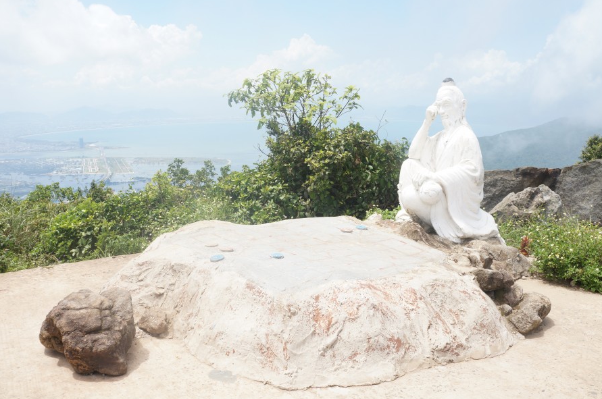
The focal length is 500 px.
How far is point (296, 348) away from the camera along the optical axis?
4.10 metres

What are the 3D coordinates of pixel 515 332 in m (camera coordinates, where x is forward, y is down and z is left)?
(4.98, 1.32, -2.13)

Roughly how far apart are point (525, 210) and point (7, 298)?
332 inches

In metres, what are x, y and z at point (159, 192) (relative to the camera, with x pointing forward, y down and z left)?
(9.85, -0.14, 2.84)

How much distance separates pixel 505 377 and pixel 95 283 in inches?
194

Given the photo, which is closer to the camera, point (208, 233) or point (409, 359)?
point (409, 359)

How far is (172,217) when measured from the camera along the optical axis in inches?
353

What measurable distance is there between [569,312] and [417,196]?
2.34m

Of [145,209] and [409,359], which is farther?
[145,209]

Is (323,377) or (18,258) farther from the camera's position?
(18,258)

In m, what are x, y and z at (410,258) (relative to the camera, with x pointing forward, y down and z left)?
(5.50, 0.65, -1.21)

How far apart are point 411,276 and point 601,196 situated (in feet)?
23.2

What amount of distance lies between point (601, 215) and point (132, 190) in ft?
30.3

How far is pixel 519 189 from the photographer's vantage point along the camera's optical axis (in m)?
10.5

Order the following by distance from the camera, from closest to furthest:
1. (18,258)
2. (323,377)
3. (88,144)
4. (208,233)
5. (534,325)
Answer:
(323,377) → (534,325) → (208,233) → (18,258) → (88,144)

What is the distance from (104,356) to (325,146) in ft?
20.7

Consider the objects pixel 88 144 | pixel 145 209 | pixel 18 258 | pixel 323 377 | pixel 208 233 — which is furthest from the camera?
pixel 88 144

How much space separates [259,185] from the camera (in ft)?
31.5

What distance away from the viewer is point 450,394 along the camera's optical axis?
390 centimetres

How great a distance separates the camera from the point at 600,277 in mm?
6326

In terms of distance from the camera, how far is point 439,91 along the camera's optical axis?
7275 millimetres

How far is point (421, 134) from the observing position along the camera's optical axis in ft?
24.2

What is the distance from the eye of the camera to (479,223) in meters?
7.07
